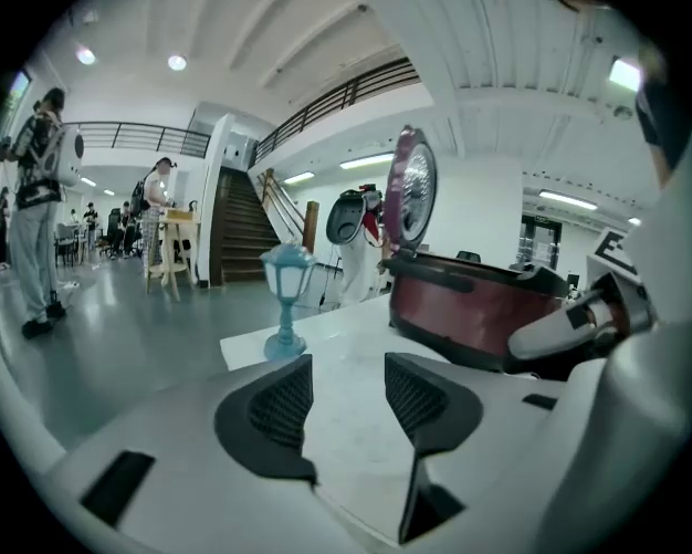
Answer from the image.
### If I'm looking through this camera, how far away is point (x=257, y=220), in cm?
approximately 306.9 centimeters

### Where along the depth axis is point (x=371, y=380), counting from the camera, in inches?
approximately 9.1 inches

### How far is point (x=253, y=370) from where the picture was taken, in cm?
approximately 7.7 centimeters

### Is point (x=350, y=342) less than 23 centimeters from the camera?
no

